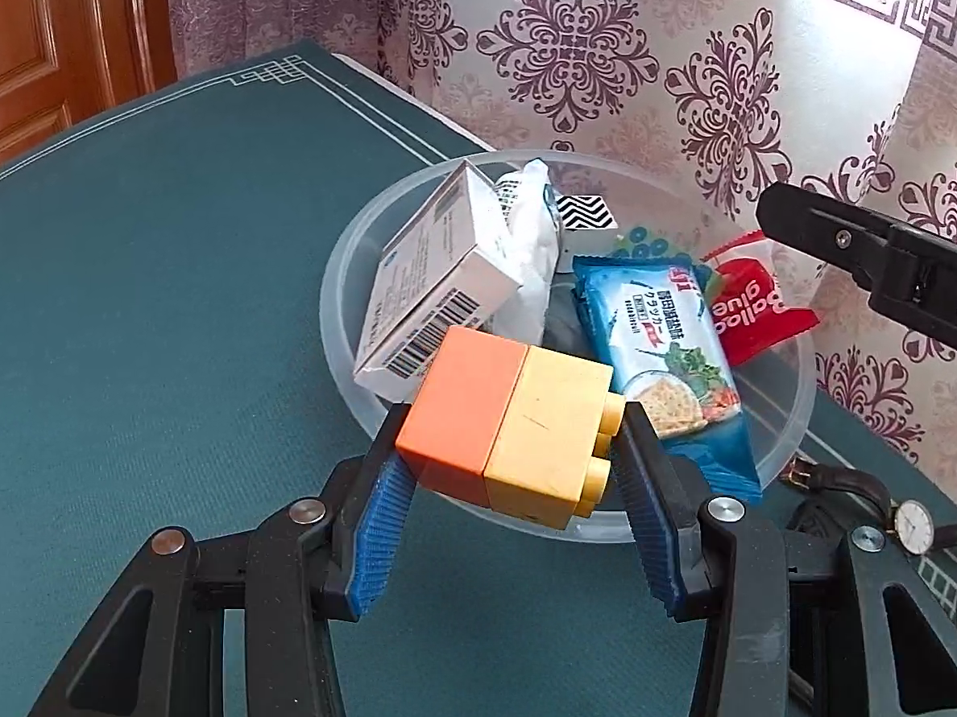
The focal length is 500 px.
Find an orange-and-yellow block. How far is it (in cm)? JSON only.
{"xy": [510, 426], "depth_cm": 9.6}
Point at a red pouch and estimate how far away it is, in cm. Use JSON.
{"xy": [751, 317], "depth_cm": 21.1}
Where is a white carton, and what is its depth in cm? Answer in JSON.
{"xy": [447, 269], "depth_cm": 14.4}
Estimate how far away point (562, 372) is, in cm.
10.4
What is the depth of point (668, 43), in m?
0.311
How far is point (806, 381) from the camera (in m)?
0.191
